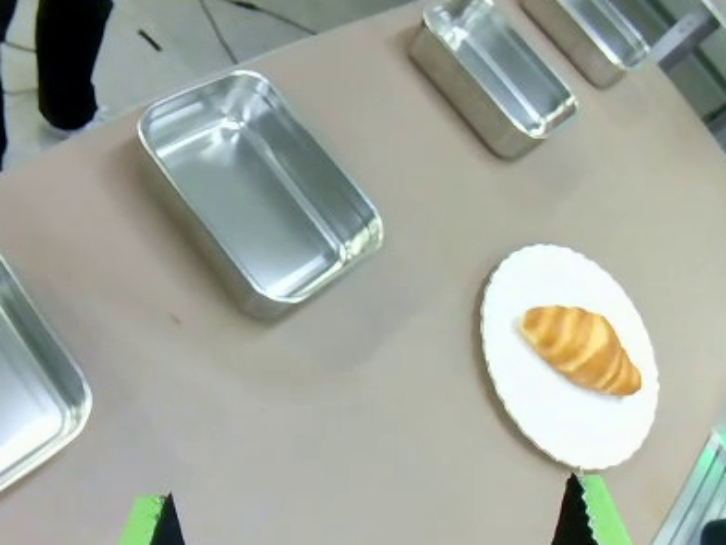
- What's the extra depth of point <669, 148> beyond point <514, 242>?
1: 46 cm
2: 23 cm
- 2
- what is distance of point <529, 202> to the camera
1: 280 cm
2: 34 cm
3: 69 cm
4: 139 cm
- 3
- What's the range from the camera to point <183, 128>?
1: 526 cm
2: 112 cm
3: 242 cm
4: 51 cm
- 4
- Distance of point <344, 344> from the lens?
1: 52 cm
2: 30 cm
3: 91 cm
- 1
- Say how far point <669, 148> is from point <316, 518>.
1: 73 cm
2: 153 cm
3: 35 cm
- 1
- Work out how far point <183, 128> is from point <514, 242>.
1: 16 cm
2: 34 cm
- 2
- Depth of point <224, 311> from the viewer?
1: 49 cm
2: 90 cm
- 1
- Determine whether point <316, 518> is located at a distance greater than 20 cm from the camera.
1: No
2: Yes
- 2
